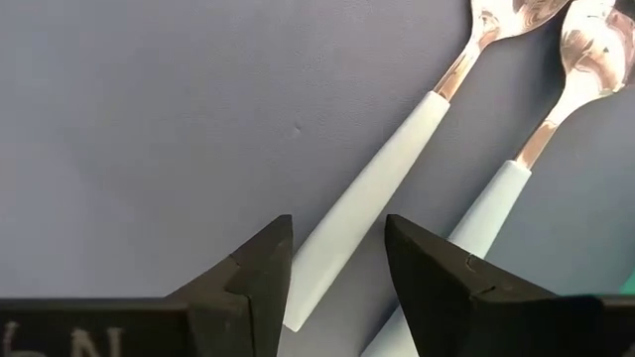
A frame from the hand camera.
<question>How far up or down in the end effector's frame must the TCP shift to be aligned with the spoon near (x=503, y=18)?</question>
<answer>0.067 m up</answer>
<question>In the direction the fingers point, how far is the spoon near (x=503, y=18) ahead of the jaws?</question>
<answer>Approx. 0.014 m</answer>
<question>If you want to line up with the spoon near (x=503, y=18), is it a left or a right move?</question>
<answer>Right</answer>
